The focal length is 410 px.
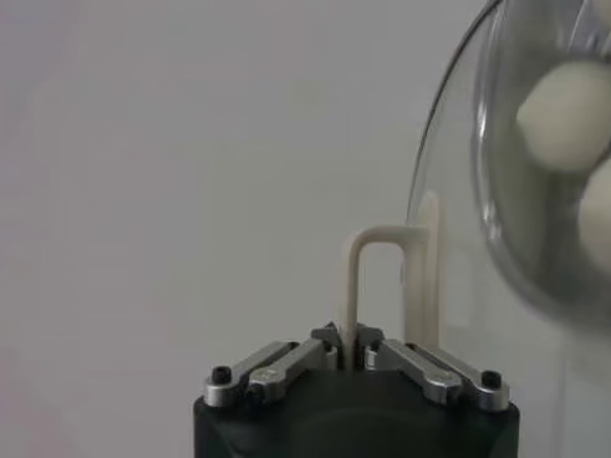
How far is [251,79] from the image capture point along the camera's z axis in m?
0.555

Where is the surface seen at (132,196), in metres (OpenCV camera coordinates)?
(-0.233, -0.044, 0.566)

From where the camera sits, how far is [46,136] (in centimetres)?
57.5

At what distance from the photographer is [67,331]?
571 millimetres

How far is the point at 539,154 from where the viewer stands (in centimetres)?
29.2

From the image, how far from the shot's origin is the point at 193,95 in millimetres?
559

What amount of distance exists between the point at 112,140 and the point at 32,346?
30.1 centimetres

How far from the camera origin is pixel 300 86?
55.0 centimetres

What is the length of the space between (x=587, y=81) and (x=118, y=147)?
1.762ft

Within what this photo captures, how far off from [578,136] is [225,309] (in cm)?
44.2

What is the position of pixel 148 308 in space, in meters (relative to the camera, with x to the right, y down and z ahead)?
(-0.209, 0.106, 0.559)

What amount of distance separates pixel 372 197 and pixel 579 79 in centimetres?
30.2

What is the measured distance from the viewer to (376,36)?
0.536 m

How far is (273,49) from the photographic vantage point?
553 mm

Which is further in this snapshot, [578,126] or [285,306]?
[285,306]

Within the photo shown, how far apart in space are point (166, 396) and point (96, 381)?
97mm

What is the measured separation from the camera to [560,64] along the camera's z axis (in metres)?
0.287

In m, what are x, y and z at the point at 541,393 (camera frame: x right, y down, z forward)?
(0.304, 0.212, 0.503)

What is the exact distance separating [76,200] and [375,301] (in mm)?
426

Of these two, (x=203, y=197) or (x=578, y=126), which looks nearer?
(x=578, y=126)

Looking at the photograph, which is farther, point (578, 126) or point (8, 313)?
point (8, 313)
